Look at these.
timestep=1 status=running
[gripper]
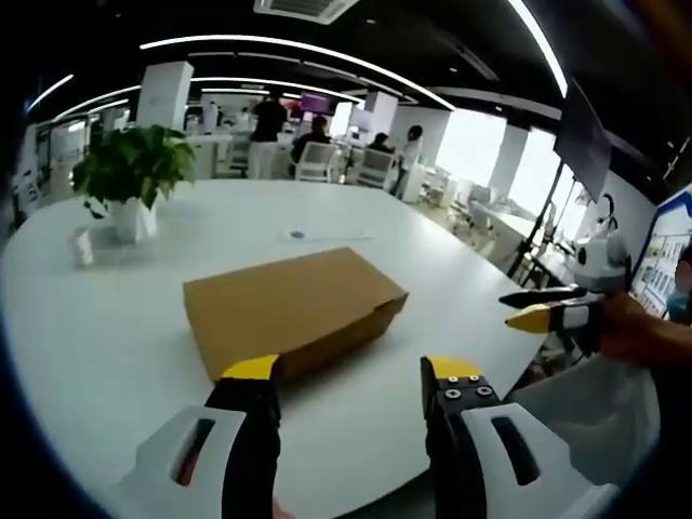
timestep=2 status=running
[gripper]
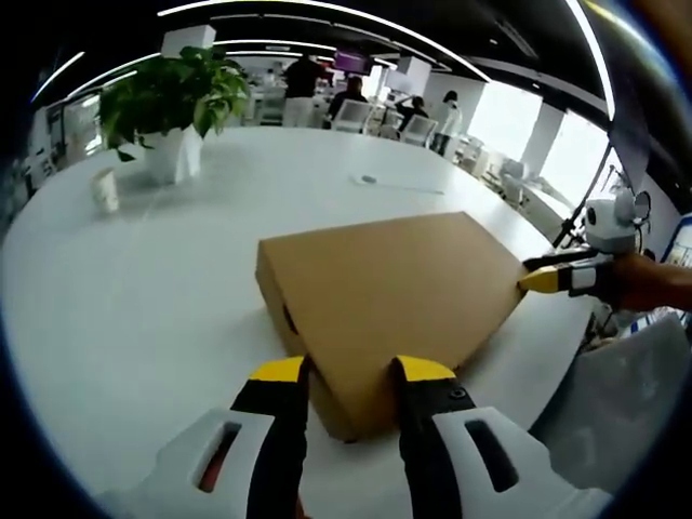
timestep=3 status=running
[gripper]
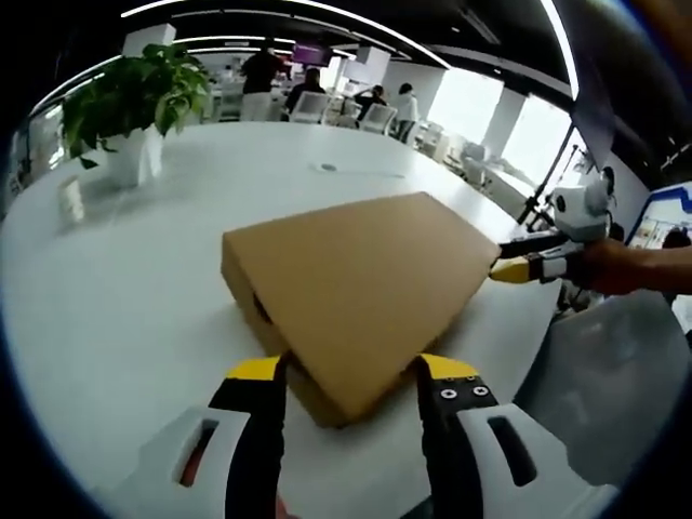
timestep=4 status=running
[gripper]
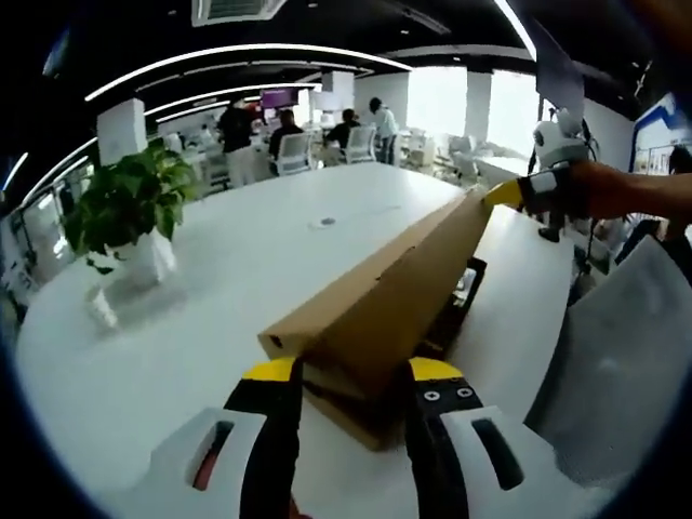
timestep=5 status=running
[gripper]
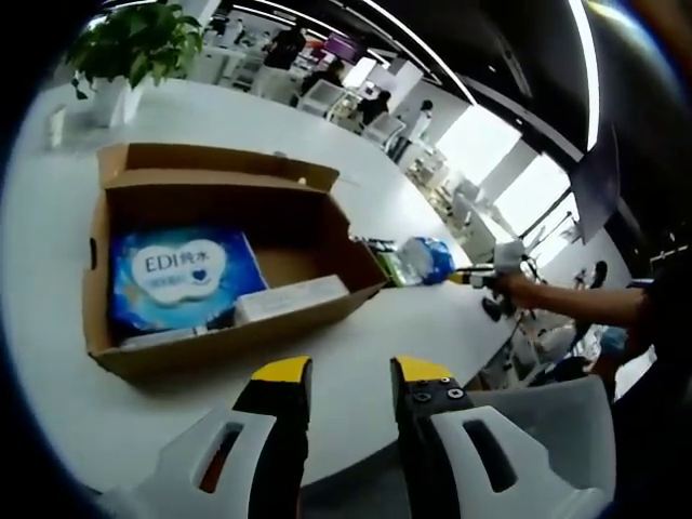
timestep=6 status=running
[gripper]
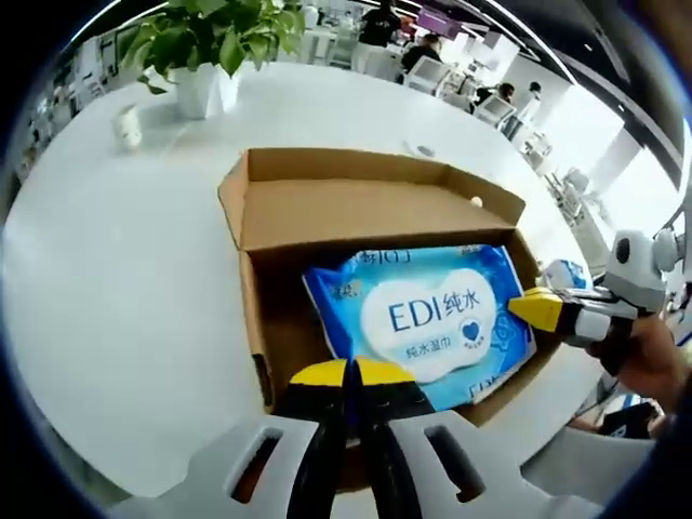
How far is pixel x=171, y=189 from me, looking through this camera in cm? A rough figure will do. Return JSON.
{"estimate_cm": 23}
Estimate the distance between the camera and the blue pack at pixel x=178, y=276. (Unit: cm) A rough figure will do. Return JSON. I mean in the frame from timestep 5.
{"estimate_cm": 18}
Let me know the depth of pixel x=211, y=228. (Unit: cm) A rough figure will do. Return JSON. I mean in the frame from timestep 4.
{"estimate_cm": 60}
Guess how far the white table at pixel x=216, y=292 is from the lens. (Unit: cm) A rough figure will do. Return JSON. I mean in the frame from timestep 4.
{"estimate_cm": 38}
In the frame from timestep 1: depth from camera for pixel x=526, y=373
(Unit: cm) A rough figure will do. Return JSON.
{"estimate_cm": 35}
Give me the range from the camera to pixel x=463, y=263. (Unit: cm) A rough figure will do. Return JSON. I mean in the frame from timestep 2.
{"estimate_cm": 20}
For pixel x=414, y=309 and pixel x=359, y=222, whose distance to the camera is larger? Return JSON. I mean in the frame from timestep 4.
{"estimate": "pixel x=359, y=222"}
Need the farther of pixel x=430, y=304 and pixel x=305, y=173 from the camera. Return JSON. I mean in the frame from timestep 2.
{"estimate": "pixel x=305, y=173"}
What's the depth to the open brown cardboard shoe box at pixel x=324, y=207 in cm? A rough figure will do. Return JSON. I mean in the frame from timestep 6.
{"estimate_cm": 19}
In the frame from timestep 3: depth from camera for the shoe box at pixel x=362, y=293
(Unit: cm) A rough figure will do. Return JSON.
{"estimate_cm": 15}
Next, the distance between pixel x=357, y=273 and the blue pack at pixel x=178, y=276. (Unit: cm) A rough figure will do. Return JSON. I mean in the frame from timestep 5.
{"estimate_cm": 21}
